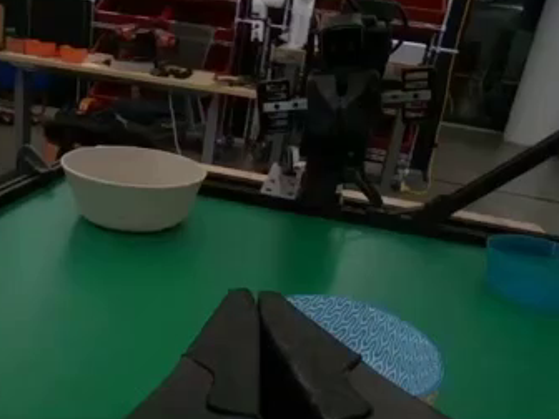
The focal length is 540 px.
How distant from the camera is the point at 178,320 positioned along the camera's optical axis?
17.80 inches

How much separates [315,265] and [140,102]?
260.5 centimetres

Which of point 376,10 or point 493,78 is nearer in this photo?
point 376,10

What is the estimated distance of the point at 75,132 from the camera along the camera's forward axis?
2.490 m

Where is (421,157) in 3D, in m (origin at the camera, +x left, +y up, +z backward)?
(-0.939, 0.348, -3.752)

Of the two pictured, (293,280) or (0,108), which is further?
(0,108)

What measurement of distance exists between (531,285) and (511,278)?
21mm

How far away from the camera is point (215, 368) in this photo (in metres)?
0.071

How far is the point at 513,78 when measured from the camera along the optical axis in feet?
15.406

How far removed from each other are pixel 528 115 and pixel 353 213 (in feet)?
14.588

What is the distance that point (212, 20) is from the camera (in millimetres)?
3590

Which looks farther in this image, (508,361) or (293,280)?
(293,280)

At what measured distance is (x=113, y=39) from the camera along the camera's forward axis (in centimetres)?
322.1

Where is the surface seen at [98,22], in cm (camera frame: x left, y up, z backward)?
(116.0, 120.2, -337.9)

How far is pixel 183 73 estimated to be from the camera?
293.7cm

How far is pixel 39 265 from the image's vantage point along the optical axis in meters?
0.501

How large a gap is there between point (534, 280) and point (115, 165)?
527 mm
